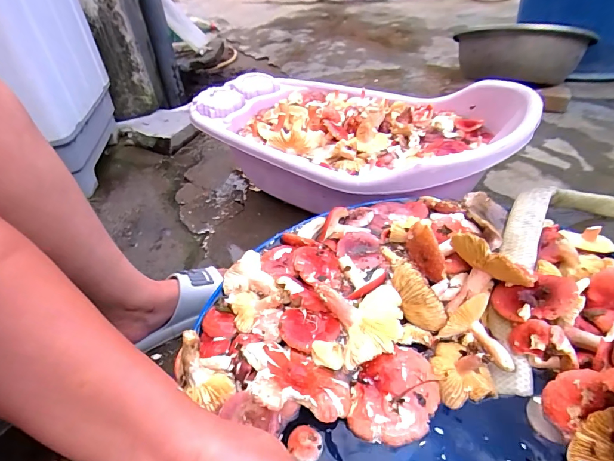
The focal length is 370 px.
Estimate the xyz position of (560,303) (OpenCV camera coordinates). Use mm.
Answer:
(257, 74, 374)

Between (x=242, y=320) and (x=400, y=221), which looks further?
(x=400, y=221)

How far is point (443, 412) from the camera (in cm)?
34.4

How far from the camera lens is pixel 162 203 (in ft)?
3.360

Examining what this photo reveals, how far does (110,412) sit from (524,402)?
35.4 centimetres

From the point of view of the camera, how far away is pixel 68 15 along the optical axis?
3.250ft

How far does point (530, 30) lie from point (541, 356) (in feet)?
3.751

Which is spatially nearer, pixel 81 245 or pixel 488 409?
pixel 488 409

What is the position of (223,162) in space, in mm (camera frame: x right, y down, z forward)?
(-267, -217, 1179)

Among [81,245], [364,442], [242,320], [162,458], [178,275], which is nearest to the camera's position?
[162,458]

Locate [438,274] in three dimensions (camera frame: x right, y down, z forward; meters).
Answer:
(0.161, 0.054, 0.451)

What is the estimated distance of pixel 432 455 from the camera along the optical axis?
0.318m

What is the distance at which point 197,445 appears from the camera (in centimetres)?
23.2

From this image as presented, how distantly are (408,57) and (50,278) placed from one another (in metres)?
1.982

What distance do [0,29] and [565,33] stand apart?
145.7 cm

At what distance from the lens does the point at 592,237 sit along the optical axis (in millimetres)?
486

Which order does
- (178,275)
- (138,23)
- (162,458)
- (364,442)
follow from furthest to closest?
1. (138,23)
2. (178,275)
3. (364,442)
4. (162,458)

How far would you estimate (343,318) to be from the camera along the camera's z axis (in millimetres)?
416

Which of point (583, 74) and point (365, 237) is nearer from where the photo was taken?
point (365, 237)

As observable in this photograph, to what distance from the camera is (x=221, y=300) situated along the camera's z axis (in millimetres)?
461

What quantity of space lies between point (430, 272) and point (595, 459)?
22.5 centimetres

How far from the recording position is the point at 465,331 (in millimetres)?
395

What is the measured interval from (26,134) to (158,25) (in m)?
1.136
